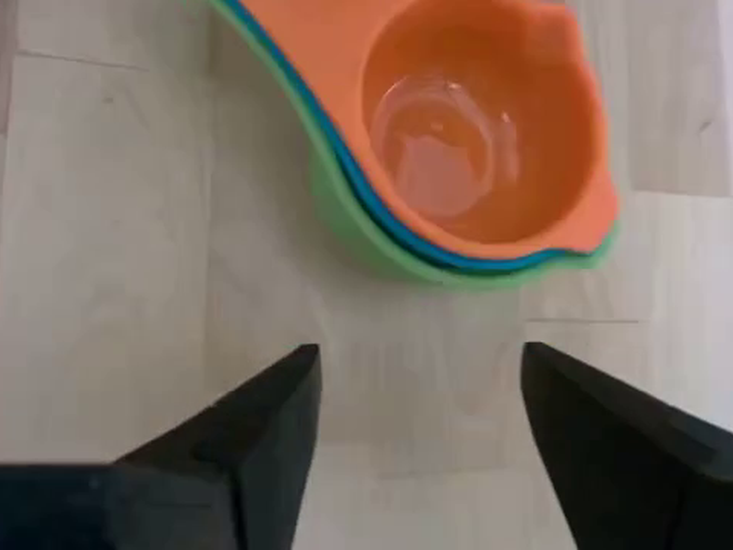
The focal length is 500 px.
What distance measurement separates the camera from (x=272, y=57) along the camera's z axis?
0.316ft

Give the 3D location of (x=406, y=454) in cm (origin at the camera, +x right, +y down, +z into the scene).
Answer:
(1.1, 5.0, 13.8)

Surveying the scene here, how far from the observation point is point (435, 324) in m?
0.14

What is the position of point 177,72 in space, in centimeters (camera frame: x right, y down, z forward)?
(-5.0, -5.3, 13.2)

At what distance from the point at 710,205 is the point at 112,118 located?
20.0 cm

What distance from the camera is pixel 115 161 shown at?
0.12m

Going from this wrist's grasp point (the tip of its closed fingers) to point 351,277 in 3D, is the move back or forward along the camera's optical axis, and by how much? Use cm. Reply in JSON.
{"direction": "forward", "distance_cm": 3.0}

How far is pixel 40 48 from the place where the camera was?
0.12 metres

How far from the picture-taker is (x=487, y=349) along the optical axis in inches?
5.84

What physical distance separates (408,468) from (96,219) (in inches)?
4.11

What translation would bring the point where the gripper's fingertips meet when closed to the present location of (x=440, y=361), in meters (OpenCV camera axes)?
(0.010, 0.005, 0.035)

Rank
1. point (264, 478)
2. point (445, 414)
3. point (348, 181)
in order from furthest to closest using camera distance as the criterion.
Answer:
1. point (445, 414)
2. point (348, 181)
3. point (264, 478)

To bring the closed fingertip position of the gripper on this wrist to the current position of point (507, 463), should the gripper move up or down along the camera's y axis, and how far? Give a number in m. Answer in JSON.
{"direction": "down", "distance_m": 0.036}

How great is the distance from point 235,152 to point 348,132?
0.161 feet

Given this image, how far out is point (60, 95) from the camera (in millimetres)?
123

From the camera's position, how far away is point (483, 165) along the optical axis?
5.48 inches

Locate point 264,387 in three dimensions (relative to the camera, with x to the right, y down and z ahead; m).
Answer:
(-0.017, 0.018, 0.081)

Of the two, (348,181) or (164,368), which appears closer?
(348,181)

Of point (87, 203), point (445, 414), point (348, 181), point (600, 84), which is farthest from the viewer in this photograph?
point (600, 84)

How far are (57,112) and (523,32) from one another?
0.373 ft

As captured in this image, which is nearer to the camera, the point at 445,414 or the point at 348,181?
the point at 348,181

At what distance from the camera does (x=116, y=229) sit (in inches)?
4.85

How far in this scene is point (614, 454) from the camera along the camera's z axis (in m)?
0.07

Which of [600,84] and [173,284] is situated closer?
[173,284]

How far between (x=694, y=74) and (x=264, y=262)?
0.579ft

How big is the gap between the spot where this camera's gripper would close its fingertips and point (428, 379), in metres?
0.04

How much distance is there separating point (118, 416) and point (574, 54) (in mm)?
137
